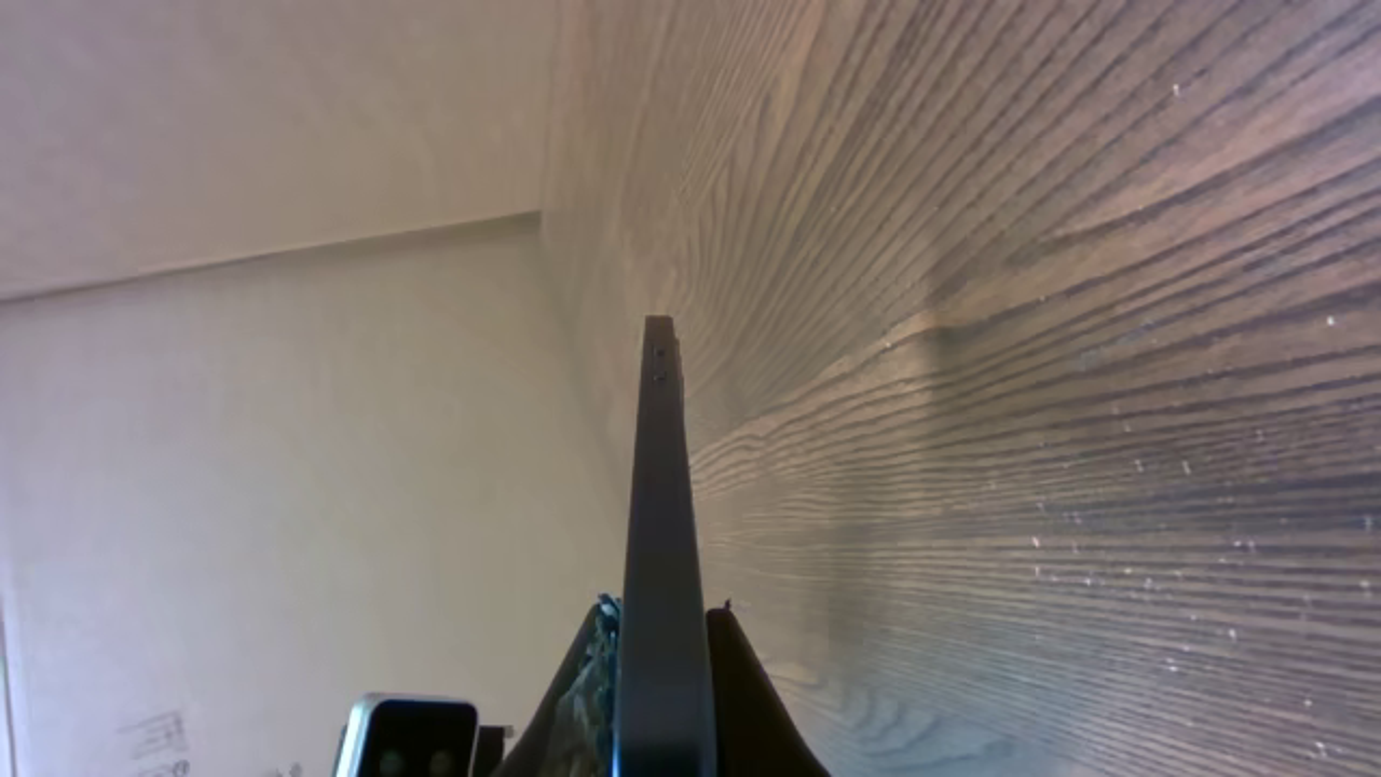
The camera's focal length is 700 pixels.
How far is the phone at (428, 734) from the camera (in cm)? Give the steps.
True size ≈ 4.8 cm
Edges: (344, 734), (475, 734)
Apparent size = 475 - 344 = 131 px
Distance from the camera = focal length * true size / apparent size = 700 * 4.8 / 131 = 25.6 cm
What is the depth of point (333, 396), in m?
0.85
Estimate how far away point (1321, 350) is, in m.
0.14
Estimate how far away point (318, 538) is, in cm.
81.6
